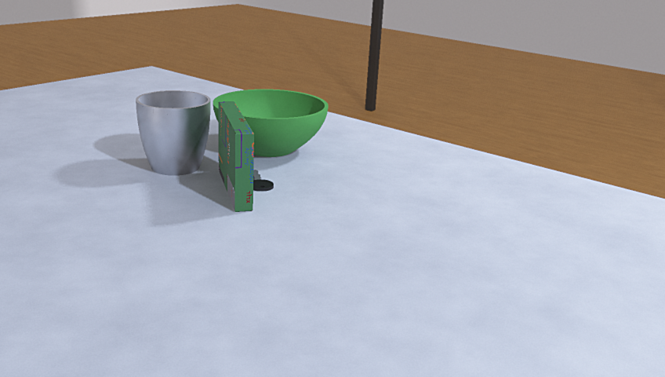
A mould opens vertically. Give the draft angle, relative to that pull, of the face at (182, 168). 19°
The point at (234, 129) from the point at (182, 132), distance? 8.7 cm
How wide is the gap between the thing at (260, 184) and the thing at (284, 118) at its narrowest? 3.0 cm
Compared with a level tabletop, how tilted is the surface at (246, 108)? 63°
